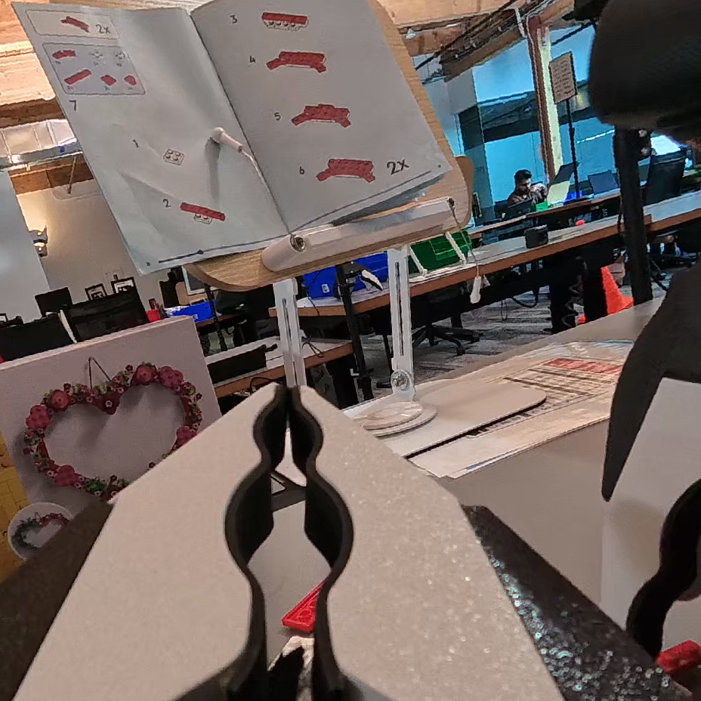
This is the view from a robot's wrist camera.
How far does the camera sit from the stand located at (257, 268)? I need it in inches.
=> roughly 16.5in
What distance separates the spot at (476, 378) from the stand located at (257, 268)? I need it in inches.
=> roughly 11.7in
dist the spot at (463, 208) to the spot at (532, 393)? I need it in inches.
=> roughly 7.2in
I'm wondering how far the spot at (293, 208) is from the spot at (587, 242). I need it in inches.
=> roughly 80.5in
